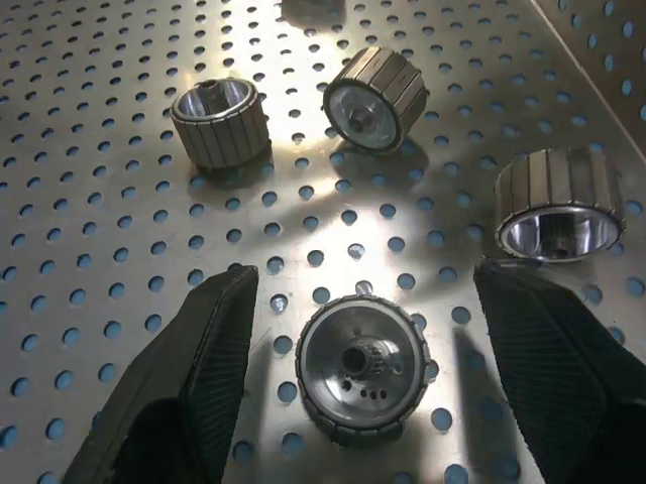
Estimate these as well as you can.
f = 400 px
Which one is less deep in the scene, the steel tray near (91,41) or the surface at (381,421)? surface at (381,421)
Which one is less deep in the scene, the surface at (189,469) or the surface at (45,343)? surface at (189,469)
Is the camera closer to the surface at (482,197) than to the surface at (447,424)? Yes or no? no
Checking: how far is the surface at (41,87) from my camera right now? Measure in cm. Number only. 20.4
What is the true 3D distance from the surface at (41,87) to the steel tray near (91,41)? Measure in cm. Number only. 3.9
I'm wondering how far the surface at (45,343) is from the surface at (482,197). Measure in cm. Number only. 16.6
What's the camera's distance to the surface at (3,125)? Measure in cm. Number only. 19.2
